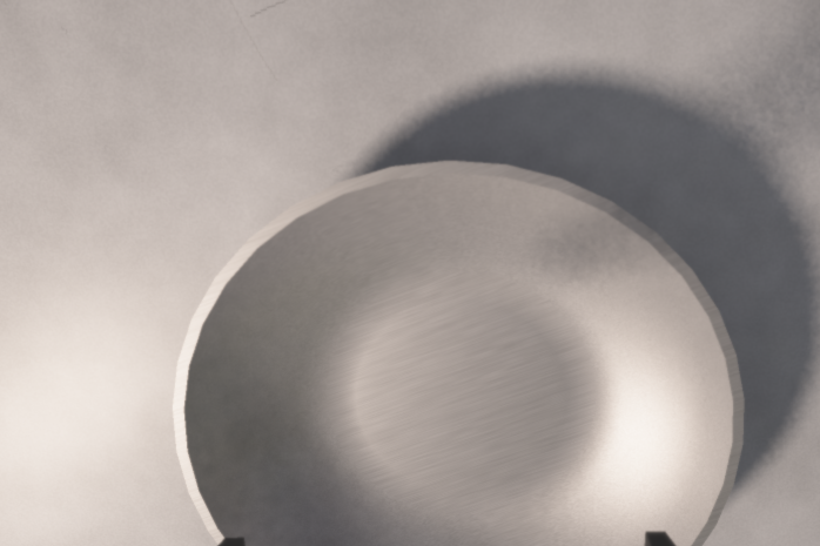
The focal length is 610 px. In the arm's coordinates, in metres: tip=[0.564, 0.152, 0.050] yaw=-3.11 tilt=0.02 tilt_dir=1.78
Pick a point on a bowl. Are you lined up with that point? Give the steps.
Bowl: pixel (457, 379)
Going straight down, the gripper lands at: (457, 381)
Error right in the image: about 0.000 m
Error up in the image: about 0.000 m
Image right, in the arm's axes = (cos(yaw), sin(yaw)) = (cos(-3.11), sin(-3.11)) = (-1.000, -0.032)
Image up, in the arm's axes = (-sin(yaw), cos(yaw)) = (0.032, -1.000)
Move = error right * image right + error up * image up = 0.000 * (-1.000, -0.032) + 0.000 * (0.032, -1.000) = (0.000, 0.000) m
Target = tip + move = (0.564, 0.152) + (0.000, 0.000) = (0.564, 0.152) m
Distance to move = sqrt(0.000^2 + 0.000^2) = 0.000 m
Lined up (within 0.02 m)? 0.000 < 0.02, so yes
